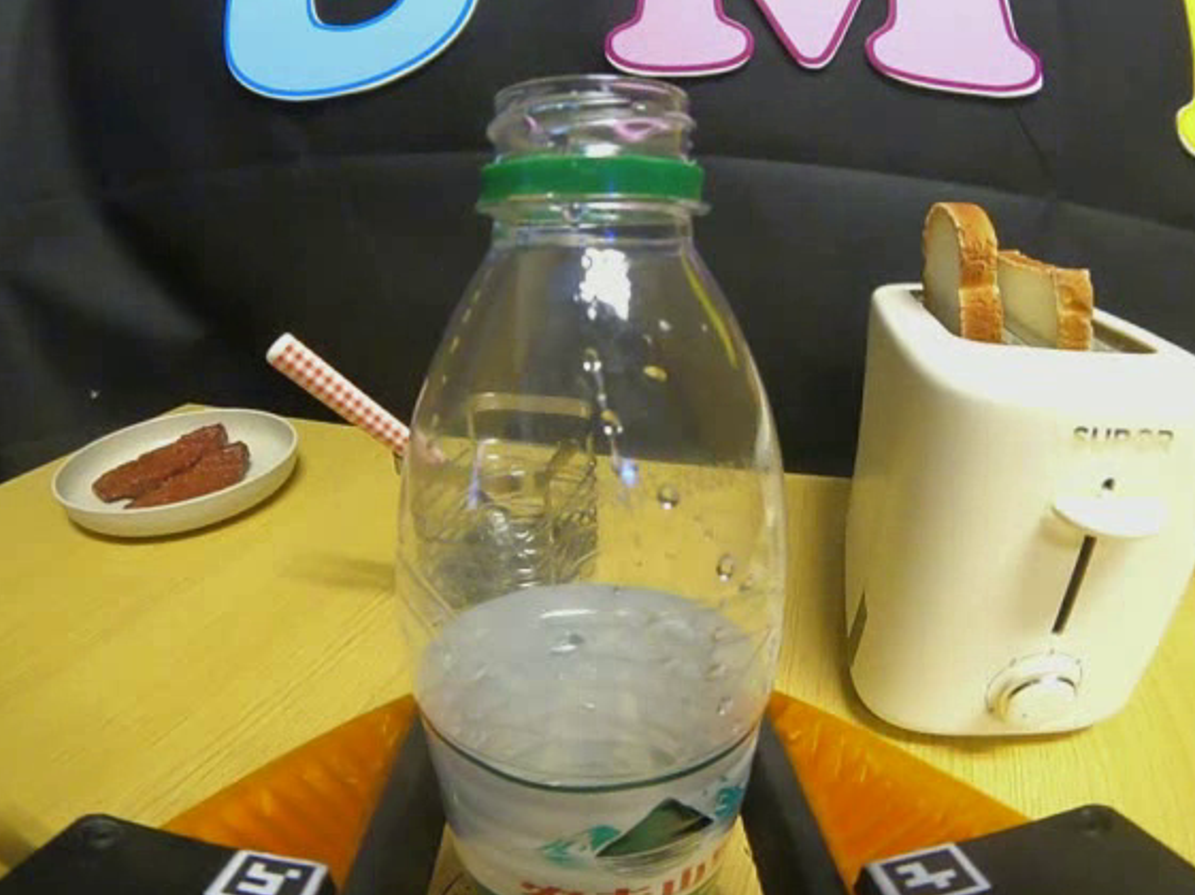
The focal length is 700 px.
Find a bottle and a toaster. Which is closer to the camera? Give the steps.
Bottle: pixel (593, 510), depth ≈ 9.0 cm
Toaster: pixel (1038, 450), depth ≈ 16.8 cm
Comparison: 9.0 < 16.8
Closer to the camera: bottle
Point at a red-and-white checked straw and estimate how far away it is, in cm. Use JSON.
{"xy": [290, 354], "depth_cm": 22.4}
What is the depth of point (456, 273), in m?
0.568
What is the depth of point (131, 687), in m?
0.243
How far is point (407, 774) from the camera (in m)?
0.104
